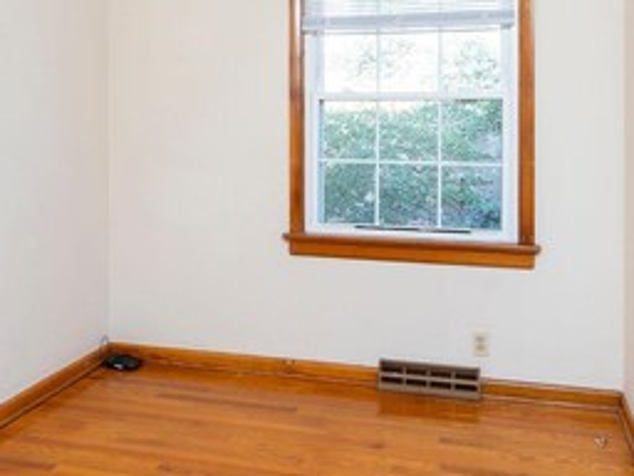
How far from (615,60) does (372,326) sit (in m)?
1.67

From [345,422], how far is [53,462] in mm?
1177

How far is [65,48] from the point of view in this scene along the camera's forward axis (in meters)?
3.31

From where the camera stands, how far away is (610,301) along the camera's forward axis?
328 centimetres

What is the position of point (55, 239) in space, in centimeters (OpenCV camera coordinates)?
(-126, -1, 339)

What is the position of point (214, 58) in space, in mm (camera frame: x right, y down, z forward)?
(-536, -938, 3537)

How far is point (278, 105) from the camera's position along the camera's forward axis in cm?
349

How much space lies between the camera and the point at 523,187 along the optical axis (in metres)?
3.26

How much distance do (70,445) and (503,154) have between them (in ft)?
7.42

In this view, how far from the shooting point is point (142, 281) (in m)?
3.83

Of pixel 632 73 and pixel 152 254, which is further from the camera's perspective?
pixel 152 254

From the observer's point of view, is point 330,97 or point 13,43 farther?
point 330,97

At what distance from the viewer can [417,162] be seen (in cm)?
347

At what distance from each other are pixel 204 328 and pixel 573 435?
5.94 ft

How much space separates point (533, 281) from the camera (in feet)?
10.9

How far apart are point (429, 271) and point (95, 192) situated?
176 cm

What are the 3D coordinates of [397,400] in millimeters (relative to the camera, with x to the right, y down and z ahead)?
(363, 718, 3404)

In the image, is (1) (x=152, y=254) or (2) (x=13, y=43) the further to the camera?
(1) (x=152, y=254)

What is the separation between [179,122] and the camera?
3.64 metres

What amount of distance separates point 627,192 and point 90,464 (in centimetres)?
245

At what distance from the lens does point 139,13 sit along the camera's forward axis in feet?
11.8
